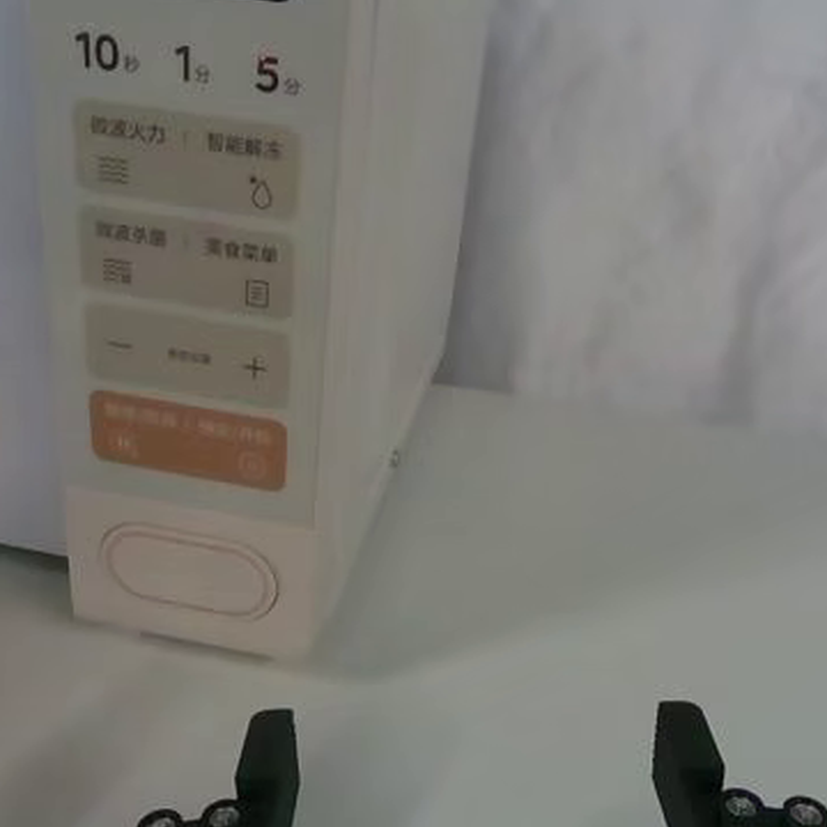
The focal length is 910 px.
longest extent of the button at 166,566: 2.2 inches
